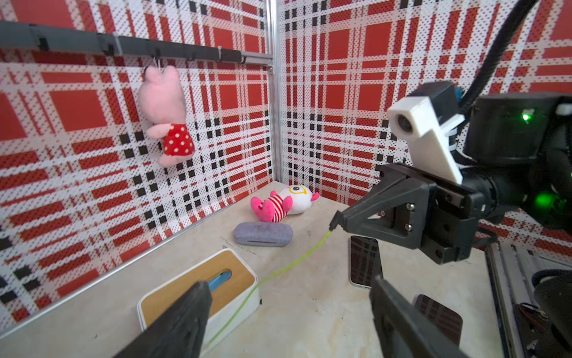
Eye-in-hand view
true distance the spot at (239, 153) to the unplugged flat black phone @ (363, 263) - 53 centimeters.
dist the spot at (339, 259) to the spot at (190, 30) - 66 centimeters.
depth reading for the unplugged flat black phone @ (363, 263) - 47 centimeters.
